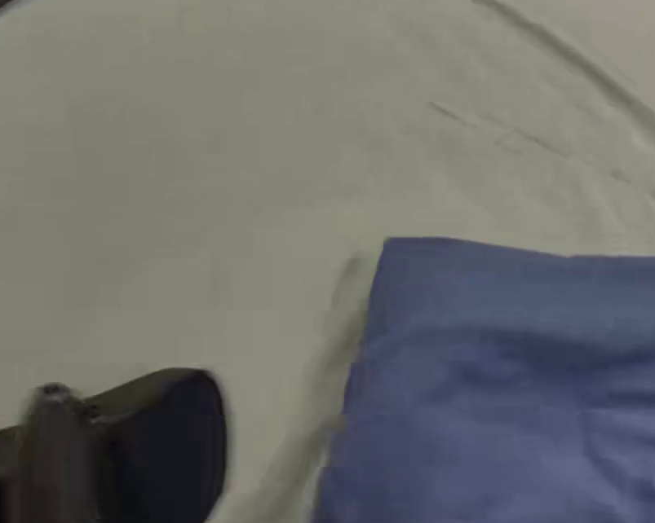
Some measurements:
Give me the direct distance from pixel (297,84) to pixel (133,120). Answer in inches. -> Close to 4.7 in.
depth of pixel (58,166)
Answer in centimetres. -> I'd say 26.7 cm.
